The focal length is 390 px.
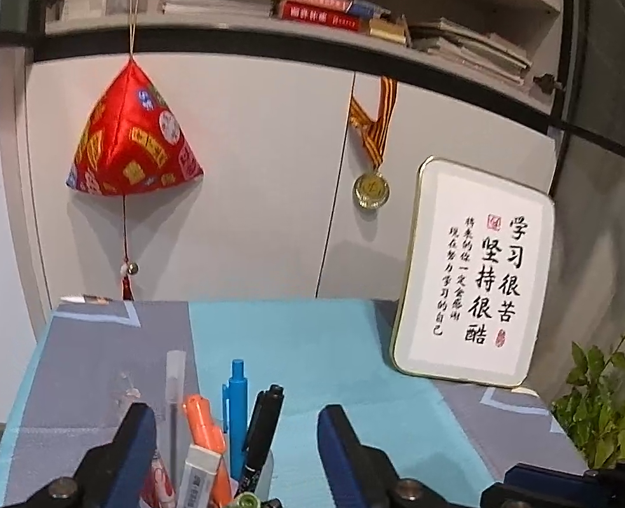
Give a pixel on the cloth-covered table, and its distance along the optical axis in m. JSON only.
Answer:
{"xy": [322, 358], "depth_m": 0.413}

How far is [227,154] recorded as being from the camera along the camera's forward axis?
59.4cm

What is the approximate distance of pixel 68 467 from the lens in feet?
0.72

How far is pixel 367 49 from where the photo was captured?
596 mm

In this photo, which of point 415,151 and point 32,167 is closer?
point 32,167

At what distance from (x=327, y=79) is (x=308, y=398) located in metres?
0.48

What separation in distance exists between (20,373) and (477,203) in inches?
32.72

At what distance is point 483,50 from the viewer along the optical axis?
0.75 metres

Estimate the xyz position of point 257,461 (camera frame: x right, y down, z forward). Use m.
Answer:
(-0.026, 0.108, 0.183)

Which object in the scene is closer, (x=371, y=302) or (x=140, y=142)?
(x=140, y=142)

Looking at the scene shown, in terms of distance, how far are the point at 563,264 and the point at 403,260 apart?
46.5 cm

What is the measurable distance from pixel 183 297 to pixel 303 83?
43.1cm

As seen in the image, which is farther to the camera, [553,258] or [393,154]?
[553,258]

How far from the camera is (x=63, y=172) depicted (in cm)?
52.3

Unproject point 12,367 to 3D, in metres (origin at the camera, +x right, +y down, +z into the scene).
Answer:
(-0.584, 0.206, 0.575)

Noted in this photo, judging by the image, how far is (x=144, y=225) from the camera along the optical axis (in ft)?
1.99

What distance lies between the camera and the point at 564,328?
808mm

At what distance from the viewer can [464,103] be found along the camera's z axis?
666 mm
